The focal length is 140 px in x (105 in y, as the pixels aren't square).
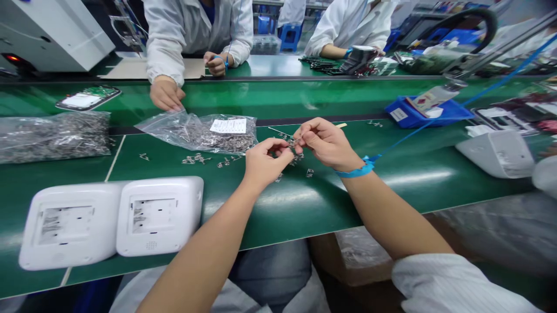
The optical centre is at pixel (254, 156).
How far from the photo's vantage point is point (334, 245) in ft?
1.25

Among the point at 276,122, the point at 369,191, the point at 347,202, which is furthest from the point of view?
the point at 276,122

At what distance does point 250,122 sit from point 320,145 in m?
0.21

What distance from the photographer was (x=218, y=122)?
0.34 metres

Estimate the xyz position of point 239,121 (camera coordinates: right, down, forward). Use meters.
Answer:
(-0.037, -0.117, 0.341)

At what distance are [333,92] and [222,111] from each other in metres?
0.88

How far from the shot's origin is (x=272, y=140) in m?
0.23

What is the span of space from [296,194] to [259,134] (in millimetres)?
218

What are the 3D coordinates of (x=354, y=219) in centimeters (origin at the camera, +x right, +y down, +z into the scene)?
(19.9, 16.4, 27.3)

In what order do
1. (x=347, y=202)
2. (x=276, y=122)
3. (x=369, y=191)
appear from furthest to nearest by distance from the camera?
(x=276, y=122) > (x=347, y=202) > (x=369, y=191)

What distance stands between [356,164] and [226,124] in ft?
0.94

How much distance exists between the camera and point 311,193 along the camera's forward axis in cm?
29.6

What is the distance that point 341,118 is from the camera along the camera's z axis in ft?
4.30

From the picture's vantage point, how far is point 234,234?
0.660 ft

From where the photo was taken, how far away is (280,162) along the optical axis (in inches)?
9.01

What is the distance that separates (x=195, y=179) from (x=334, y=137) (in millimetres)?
266

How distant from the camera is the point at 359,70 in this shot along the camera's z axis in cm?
64.1

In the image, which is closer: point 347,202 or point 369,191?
point 369,191

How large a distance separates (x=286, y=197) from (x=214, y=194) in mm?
159

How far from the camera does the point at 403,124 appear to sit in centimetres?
45.0

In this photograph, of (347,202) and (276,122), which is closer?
(347,202)

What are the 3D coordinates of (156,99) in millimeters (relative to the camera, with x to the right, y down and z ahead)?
(-230, -178, 319)
